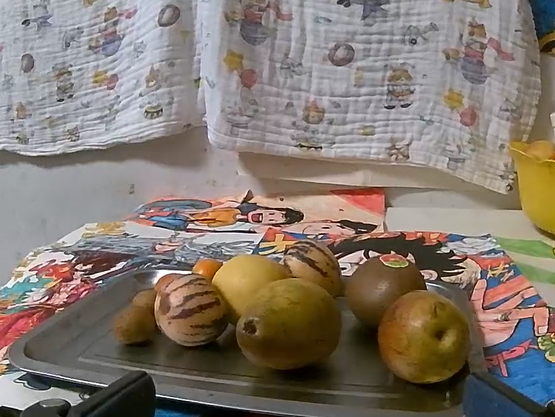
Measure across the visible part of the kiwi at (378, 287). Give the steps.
True size ~ 5.3 cm
Edge pixels: (350, 310), (411, 262)
Apparent size = sqrt((411 - 350)**2 + (310 - 262)**2) = 78 px
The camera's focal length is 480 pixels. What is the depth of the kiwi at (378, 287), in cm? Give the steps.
Depth = focal length * true size / apparent size = 480 * 5.3 / 78 = 32.6 cm
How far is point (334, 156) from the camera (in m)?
0.645
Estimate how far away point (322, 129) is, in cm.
63.7
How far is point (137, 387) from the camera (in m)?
0.115
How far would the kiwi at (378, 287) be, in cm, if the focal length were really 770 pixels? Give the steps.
Depth = focal length * true size / apparent size = 770 * 5.3 / 78 = 52.3 cm
